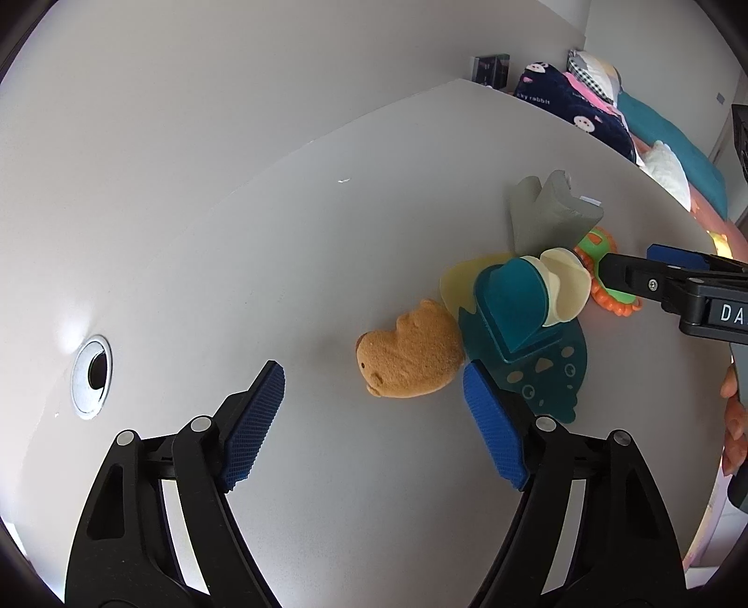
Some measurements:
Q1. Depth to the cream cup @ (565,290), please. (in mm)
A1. The depth is 105 mm.

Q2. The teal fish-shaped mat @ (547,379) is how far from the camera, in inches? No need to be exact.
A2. Approximately 5 in.

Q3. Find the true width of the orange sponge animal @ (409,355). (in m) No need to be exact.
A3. 0.04 m

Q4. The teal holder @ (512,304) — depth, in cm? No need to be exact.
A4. It's 12 cm away.

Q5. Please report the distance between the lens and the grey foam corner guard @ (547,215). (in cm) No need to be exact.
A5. Around 12 cm.

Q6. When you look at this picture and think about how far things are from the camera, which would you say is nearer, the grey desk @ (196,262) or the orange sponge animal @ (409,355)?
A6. The orange sponge animal is in front.

